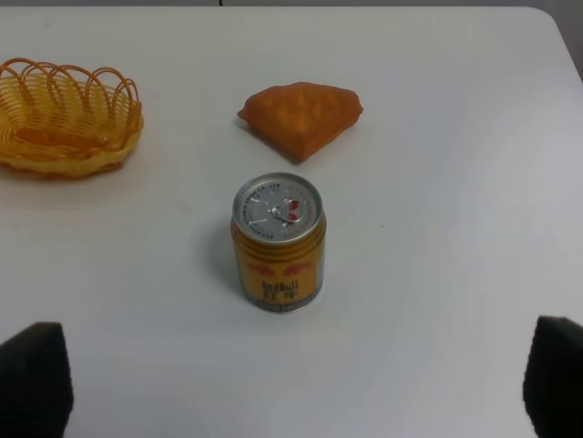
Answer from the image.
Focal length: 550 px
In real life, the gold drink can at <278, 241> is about 10 cm long.
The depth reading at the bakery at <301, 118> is 49 cm.
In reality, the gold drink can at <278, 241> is 6 cm wide.
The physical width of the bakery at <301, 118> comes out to 8 cm.
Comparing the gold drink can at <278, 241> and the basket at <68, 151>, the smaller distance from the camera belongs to the gold drink can.
